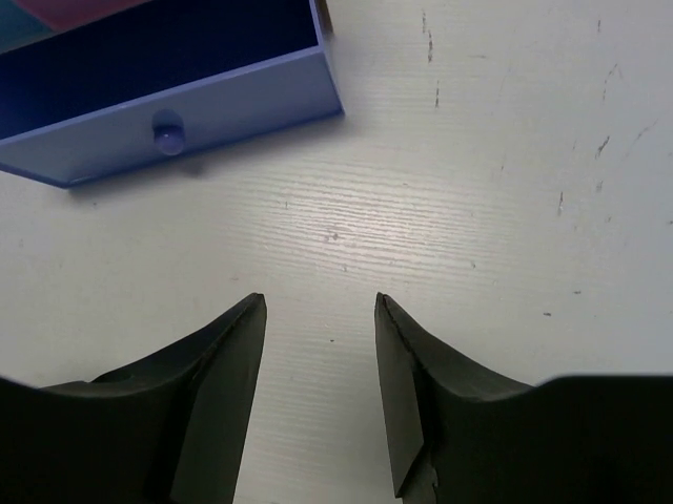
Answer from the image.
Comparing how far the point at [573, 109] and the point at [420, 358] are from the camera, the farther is the point at [573, 109].
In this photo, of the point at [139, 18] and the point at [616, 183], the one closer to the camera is the point at [616, 183].
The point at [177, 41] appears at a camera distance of 309 millimeters.
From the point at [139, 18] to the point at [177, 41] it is 39 millimeters.
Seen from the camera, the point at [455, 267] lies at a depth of 259 millimeters.
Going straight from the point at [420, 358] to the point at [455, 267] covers 182 millimeters.
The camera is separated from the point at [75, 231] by 312 millimeters.
